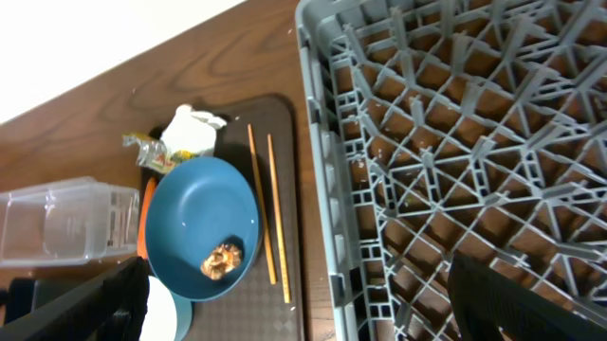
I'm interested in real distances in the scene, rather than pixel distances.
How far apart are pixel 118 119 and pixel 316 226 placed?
18.82 inches

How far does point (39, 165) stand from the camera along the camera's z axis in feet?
2.34

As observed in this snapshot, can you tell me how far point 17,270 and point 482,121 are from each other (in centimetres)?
93.1

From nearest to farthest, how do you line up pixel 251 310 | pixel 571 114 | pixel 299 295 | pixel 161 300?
pixel 571 114
pixel 299 295
pixel 251 310
pixel 161 300

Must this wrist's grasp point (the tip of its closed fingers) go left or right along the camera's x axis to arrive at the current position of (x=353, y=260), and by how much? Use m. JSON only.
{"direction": "right", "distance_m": 0.060}

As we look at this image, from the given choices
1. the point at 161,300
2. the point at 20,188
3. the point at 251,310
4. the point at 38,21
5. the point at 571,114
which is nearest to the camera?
the point at 571,114

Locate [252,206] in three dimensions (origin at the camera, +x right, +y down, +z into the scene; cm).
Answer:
(-7.0, 5.5, 45.4)

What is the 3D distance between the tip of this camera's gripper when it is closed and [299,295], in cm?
33.7

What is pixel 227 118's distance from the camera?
1.662ft

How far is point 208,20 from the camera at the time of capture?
567 mm

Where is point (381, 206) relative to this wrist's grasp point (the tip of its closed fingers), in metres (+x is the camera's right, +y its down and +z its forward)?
(0.099, 0.012, 0.281)

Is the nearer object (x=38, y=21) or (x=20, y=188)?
(x=38, y=21)

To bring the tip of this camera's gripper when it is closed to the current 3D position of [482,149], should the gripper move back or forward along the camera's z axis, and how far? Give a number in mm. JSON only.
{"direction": "forward", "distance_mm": 210}

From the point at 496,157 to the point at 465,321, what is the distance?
1.007 ft

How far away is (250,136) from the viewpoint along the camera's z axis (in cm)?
47.9

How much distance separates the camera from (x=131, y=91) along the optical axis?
0.62m

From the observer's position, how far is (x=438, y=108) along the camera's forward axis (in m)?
0.37

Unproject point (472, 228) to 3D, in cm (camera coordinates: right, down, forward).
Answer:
(18.9, 6.6, 33.5)

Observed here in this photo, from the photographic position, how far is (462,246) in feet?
1.11

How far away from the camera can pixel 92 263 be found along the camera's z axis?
1.903 ft

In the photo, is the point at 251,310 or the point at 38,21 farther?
the point at 38,21

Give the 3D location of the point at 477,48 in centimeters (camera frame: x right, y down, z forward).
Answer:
(21.0, -14.2, 36.2)

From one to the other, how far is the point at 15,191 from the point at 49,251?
150mm

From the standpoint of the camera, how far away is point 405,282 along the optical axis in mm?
357

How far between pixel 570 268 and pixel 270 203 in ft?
1.13

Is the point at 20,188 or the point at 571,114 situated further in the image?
the point at 20,188

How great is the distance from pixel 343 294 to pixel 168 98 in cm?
47.3
